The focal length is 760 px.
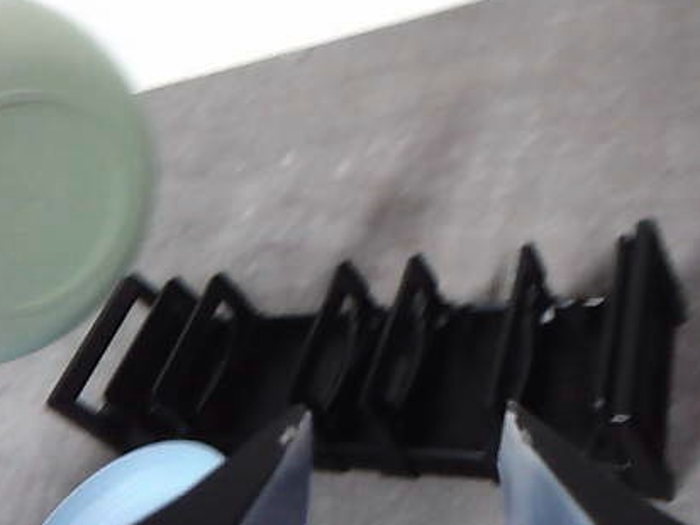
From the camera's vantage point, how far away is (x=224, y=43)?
3.080ft

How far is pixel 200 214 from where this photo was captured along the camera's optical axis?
0.765m

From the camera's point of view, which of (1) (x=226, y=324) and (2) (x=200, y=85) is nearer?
(1) (x=226, y=324)

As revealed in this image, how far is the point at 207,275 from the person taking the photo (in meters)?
0.690

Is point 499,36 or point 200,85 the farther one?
point 200,85

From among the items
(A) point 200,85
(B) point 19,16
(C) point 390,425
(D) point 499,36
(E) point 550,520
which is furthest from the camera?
(A) point 200,85

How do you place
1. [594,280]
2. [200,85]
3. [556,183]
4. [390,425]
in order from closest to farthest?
1. [390,425]
2. [594,280]
3. [556,183]
4. [200,85]

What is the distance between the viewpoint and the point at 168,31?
953mm

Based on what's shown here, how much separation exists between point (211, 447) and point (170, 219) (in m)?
0.334

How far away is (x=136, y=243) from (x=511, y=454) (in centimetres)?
35.5

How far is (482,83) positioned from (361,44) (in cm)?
20.7

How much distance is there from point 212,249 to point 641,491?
45.7 centimetres

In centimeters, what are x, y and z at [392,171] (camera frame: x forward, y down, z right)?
(65.5, -7.8, 3.6)

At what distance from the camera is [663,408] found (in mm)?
383

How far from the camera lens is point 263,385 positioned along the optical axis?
54.1 centimetres

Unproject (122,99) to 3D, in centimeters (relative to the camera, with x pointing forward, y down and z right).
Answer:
(41.2, -8.5, -11.8)

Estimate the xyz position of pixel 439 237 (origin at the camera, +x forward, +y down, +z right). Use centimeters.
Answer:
(57.0, -1.9, 6.7)

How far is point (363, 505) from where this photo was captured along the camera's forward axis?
1.475 feet

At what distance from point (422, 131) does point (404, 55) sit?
13.9cm

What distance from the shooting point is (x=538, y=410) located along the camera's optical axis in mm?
421

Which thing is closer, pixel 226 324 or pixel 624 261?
pixel 624 261

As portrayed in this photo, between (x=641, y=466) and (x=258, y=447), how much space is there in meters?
0.285

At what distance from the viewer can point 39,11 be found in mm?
388
